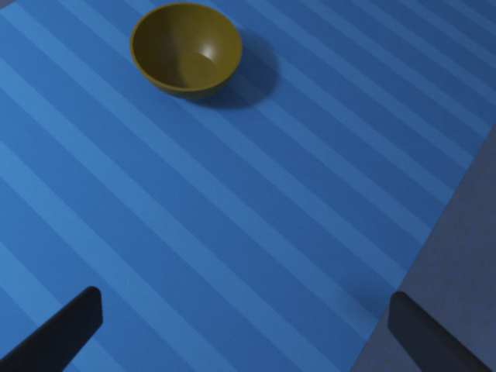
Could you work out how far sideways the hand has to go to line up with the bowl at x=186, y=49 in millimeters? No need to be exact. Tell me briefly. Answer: Just about 71 millimetres to the left.
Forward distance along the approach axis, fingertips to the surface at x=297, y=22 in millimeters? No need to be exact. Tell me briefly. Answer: 268 millimetres in the pointing direction.
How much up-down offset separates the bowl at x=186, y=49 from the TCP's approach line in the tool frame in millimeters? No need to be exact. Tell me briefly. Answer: Should be 177 millimetres up.
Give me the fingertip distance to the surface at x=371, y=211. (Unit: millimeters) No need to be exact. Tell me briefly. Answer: My estimate: 218 millimetres.
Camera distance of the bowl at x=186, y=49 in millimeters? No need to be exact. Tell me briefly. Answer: 289 millimetres, roughly.
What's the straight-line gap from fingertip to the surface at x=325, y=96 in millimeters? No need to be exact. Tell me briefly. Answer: 275 millimetres in a straight line.
